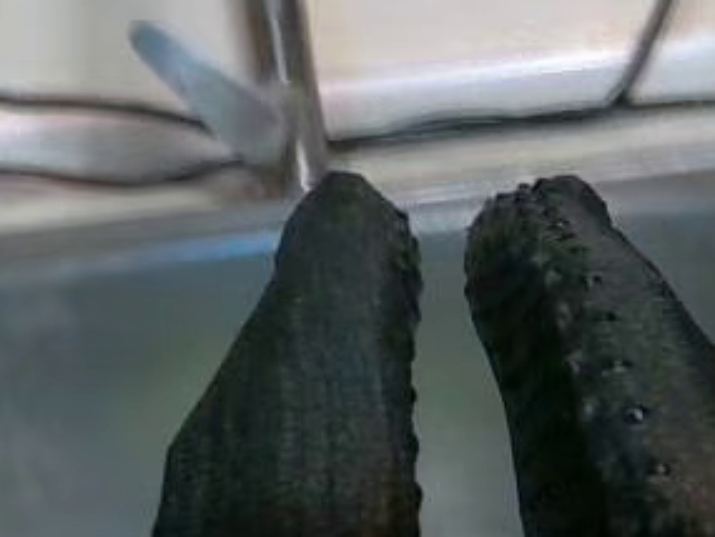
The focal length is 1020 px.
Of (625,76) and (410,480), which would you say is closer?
(410,480)

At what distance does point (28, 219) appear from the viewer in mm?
449

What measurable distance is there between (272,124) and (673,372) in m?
0.33

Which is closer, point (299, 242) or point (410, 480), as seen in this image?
point (410, 480)

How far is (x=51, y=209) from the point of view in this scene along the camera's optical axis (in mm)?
454

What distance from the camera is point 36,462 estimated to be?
0.42 meters

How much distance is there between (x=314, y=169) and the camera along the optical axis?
1.370 ft

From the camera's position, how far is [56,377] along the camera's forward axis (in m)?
0.41

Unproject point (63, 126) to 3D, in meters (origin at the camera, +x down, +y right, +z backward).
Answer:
(-0.070, -0.142, -0.485)

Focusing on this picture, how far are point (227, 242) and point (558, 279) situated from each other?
0.33m

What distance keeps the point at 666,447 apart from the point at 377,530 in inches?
0.73

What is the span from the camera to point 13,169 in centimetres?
48.6

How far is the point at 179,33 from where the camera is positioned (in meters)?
0.47

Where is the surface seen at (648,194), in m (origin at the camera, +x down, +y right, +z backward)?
(-0.029, 0.112, -0.381)

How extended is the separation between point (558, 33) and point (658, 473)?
0.42 metres

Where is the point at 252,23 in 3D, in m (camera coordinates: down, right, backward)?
(-0.102, -0.044, -0.408)

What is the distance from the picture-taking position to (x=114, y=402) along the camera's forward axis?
1.370ft

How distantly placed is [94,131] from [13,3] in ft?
0.23

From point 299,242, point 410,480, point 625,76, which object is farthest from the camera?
point 625,76

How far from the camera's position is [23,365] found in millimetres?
413

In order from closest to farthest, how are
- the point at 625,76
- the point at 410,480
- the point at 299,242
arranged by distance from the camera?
1. the point at 410,480
2. the point at 299,242
3. the point at 625,76

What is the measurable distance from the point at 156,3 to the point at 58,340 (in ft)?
0.54
